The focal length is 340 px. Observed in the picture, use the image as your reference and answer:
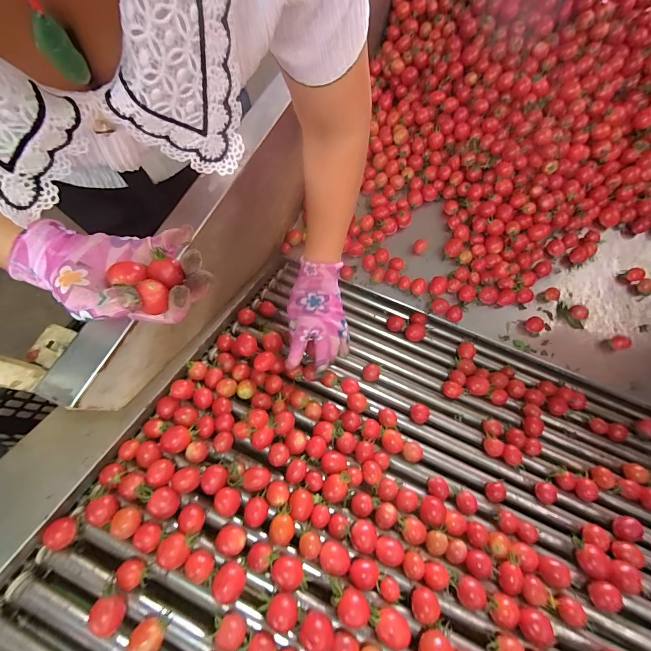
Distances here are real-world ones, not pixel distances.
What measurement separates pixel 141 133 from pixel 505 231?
600 mm

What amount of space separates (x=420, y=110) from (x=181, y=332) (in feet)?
2.076

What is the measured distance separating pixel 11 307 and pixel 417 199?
132.6 centimetres

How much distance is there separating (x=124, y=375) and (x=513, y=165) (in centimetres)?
71.8

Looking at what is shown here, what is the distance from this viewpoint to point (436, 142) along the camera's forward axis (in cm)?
67.6

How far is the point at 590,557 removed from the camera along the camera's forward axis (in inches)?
16.03

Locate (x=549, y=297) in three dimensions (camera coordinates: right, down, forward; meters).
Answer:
(0.413, -0.051, 0.621)

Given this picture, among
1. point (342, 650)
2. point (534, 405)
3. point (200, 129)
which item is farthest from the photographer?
point (534, 405)

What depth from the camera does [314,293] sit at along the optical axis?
0.478 meters

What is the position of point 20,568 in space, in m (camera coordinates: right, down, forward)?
(-0.301, 0.240, 0.332)

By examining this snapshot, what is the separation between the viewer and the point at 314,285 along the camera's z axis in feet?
1.569

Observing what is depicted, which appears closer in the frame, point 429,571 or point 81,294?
point 81,294

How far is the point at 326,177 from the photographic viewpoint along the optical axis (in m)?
0.385

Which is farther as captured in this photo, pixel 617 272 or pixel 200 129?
pixel 617 272

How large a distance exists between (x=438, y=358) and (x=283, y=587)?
41.6 centimetres

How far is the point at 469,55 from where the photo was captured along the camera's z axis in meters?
0.651

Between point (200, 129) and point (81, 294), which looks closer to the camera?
point (200, 129)

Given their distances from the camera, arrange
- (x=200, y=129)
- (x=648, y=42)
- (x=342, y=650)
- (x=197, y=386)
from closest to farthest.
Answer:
(x=200, y=129)
(x=342, y=650)
(x=197, y=386)
(x=648, y=42)

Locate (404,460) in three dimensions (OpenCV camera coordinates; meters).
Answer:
(0.110, 0.186, 0.466)

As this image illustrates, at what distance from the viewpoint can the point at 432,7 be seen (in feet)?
2.222

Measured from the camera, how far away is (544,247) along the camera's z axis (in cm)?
64.4

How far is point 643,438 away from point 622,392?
81 millimetres

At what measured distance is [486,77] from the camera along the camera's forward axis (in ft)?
2.089
